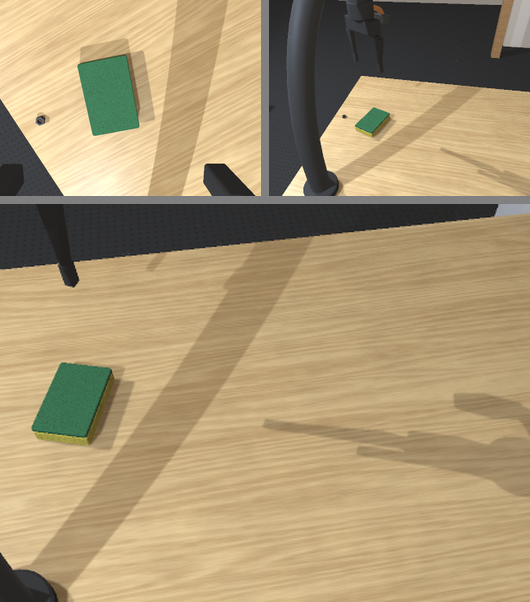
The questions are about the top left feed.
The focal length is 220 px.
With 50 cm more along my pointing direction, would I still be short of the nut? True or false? False
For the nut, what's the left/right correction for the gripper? Left: 12 cm
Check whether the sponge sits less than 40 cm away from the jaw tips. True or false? True
